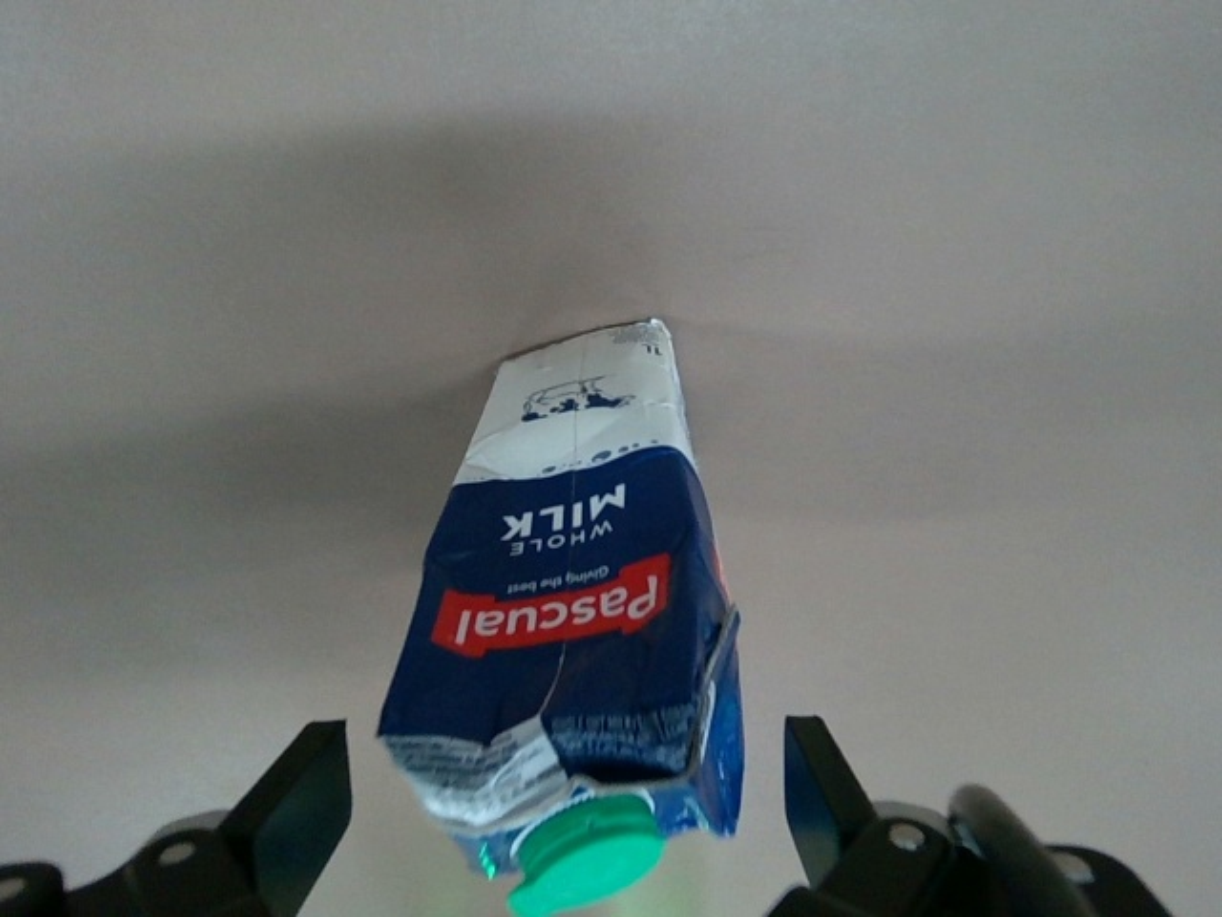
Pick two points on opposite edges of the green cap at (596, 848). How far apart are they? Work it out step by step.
True span ~ 2.9 cm
Endpoints: (526, 879), (655, 823)
Span in pixels = sqrt((655 - 526)**2 + (879 - 823)**2) = 141 px
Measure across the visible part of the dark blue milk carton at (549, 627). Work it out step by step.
True span ~ 7.3 cm
Endpoints: (399, 664), (722, 586)
Span in pixels = sqrt((722 - 399)**2 + (664 - 586)**2) = 332 px
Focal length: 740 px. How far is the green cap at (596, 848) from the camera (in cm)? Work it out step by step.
Distance = focal length * true span / span in pixels = 740 * 2.9 / 141 = 15.2 cm
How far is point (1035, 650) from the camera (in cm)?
40.2
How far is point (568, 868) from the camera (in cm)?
15.0
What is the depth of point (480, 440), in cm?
24.4
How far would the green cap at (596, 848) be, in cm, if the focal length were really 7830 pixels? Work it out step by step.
Distance = focal length * true span / span in pixels = 7830 * 2.9 / 141 = 161.0 cm
